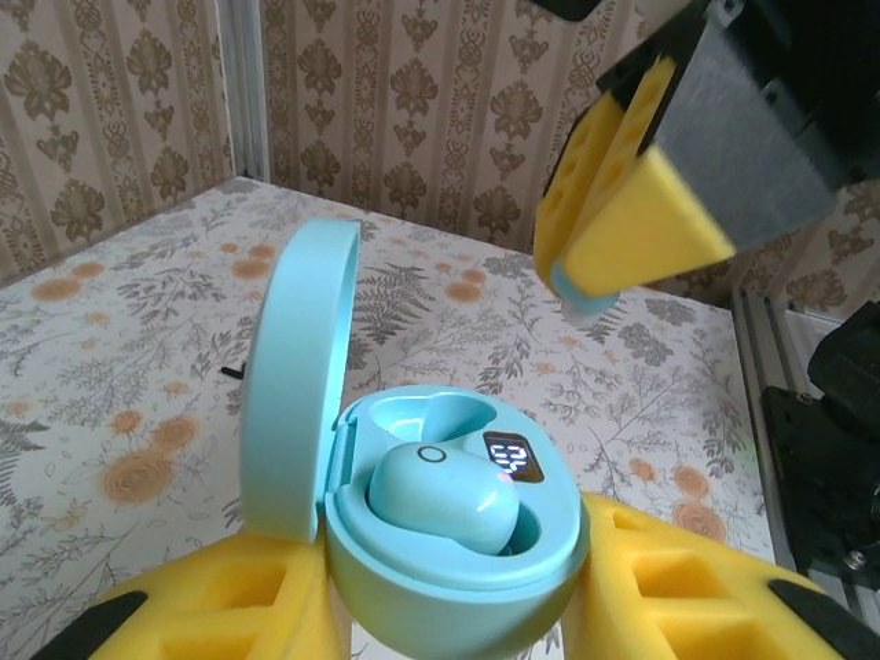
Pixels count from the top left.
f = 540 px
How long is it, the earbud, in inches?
0.8 inches
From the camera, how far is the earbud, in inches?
2.7 inches
